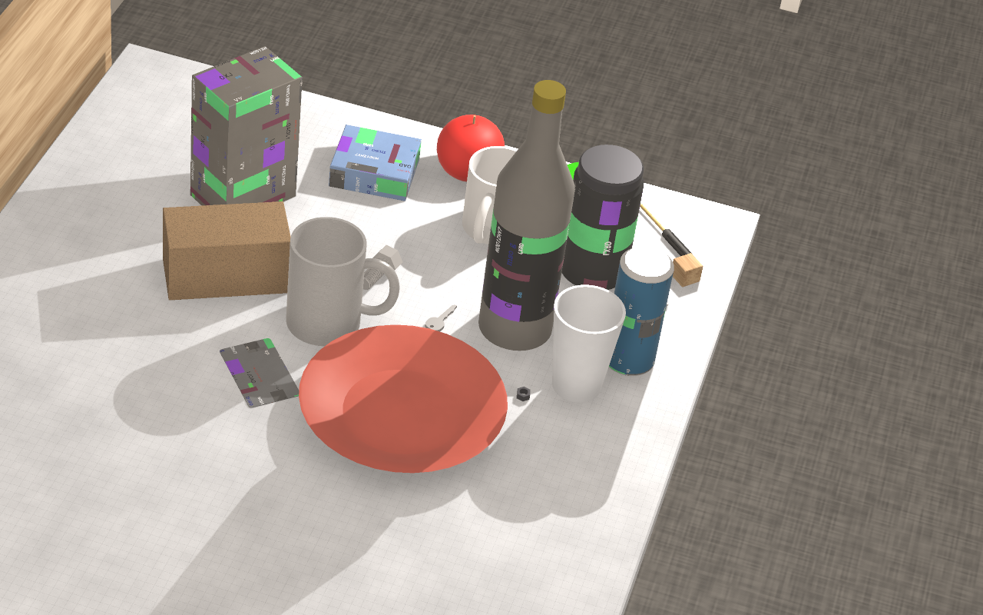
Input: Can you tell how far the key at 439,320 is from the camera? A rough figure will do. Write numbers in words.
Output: eight feet
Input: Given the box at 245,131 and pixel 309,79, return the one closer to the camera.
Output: the box at 245,131
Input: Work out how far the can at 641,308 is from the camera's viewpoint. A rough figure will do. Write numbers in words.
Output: seven feet
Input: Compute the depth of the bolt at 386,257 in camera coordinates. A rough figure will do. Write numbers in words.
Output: eight feet
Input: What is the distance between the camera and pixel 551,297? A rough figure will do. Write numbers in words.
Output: seven feet
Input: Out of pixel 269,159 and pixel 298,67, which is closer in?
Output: pixel 269,159
